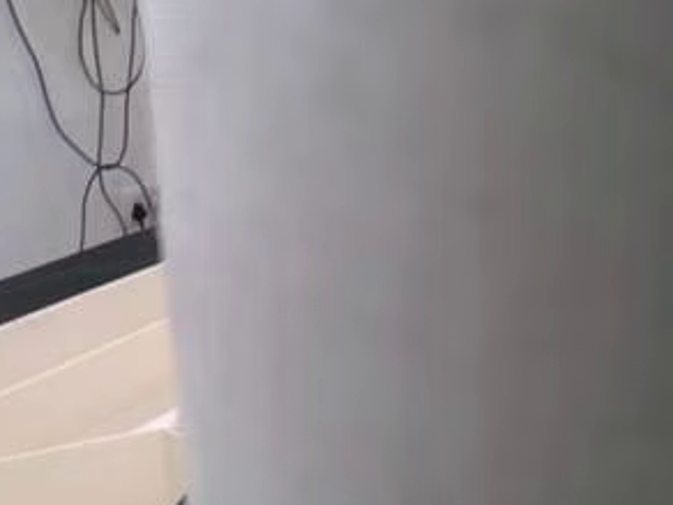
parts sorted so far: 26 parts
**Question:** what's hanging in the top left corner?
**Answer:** dark looped cables

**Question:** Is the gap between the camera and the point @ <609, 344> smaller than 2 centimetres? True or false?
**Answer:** false

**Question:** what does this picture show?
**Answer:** a big blurry grey surface fills most of the view, with dark cables hanging against a pale wall and a cream-coloured surface at the left.

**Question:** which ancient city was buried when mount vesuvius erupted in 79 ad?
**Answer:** pompeii was buried by that eruption.

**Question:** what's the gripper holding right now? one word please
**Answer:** unclear

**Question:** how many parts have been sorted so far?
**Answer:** 26 parts have been sorted so far.

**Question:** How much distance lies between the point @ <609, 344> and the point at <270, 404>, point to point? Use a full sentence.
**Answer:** The vector from the point @ <609, 344> to the point at <270, 404> has a length of 2 centimetres.

